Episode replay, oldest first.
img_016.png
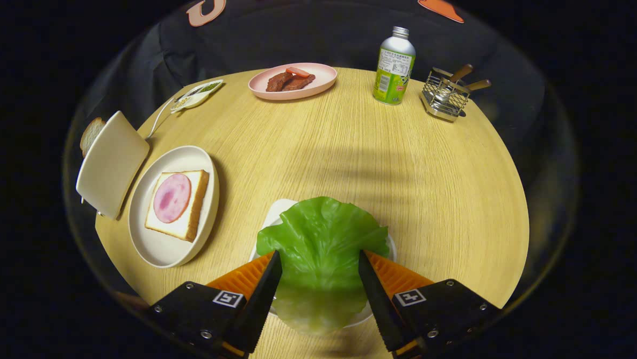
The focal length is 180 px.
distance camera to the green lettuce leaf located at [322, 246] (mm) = 135
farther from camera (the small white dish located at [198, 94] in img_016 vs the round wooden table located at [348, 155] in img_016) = small white dish
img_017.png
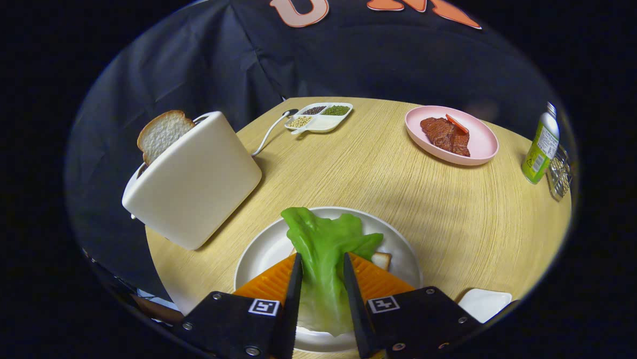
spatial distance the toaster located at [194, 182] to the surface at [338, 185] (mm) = 214
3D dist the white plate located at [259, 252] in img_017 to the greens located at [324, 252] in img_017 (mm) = 93
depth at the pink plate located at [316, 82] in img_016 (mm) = 335
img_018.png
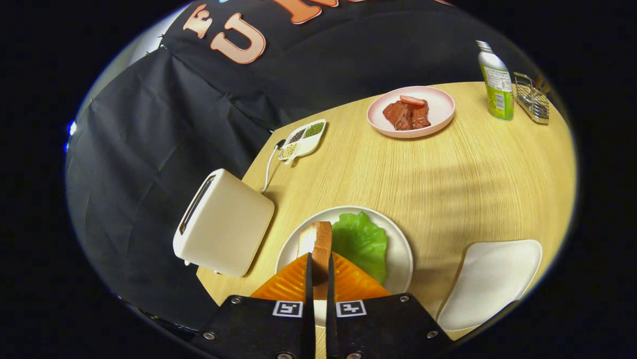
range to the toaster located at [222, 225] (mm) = 273
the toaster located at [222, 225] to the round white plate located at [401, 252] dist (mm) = 288
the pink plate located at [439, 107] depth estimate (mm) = 282
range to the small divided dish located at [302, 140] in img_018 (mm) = 510
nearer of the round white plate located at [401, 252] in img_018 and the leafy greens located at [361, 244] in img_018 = round white plate
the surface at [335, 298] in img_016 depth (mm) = 110
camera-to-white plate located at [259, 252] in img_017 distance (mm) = 185
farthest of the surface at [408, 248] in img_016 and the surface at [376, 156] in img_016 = surface at [376, 156] in img_016
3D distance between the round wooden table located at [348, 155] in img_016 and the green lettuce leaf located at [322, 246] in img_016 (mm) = 141
